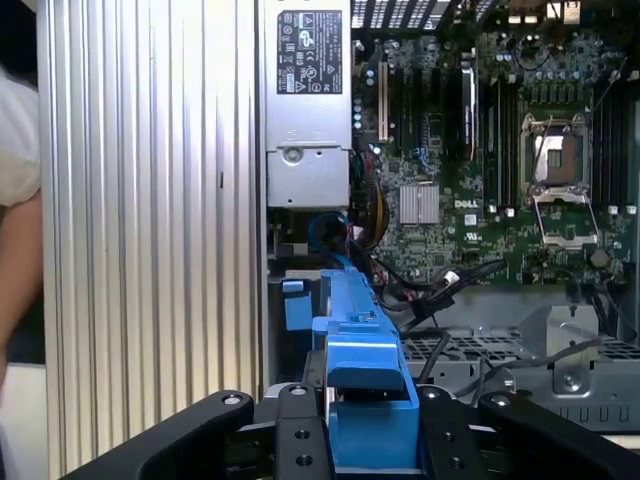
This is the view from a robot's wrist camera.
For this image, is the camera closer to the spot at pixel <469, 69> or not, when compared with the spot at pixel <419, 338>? yes
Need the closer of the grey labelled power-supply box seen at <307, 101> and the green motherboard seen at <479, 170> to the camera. Closer: the grey labelled power-supply box
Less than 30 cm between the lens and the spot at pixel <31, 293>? no
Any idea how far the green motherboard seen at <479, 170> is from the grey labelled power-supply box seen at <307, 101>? approx 23.8 cm
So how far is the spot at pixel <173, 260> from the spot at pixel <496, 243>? About 37.8 cm apart.
